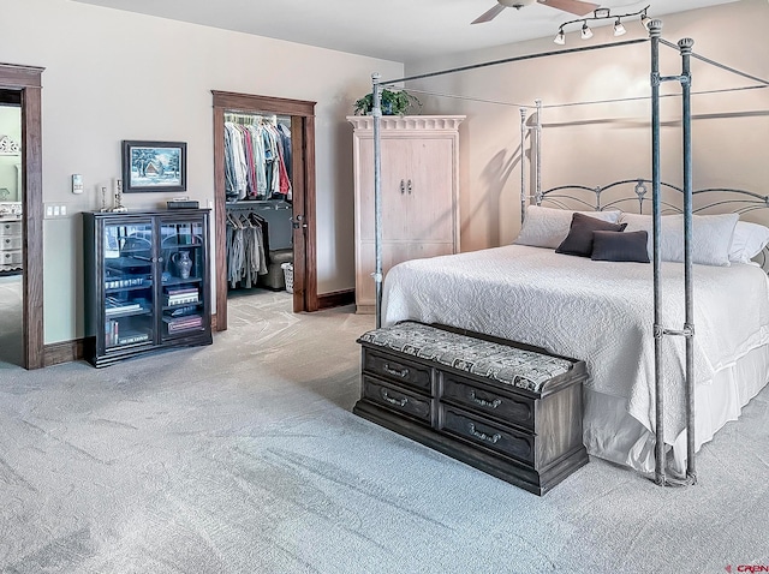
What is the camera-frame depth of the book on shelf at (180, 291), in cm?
521.1
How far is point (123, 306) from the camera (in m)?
4.86
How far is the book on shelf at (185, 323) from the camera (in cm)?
518.0
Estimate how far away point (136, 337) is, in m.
4.91
